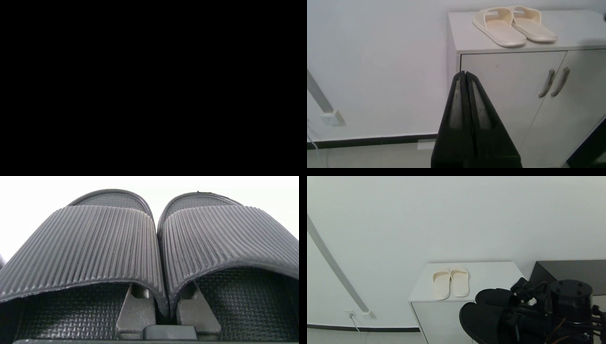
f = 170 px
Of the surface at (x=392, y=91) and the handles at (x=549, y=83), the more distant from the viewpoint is the surface at (x=392, y=91).
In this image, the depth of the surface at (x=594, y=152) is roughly 27.4 in.
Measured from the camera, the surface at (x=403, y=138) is 34.4 in away.
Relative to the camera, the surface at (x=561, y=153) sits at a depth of 26.9 in.
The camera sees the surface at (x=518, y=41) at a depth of 13.0 in.
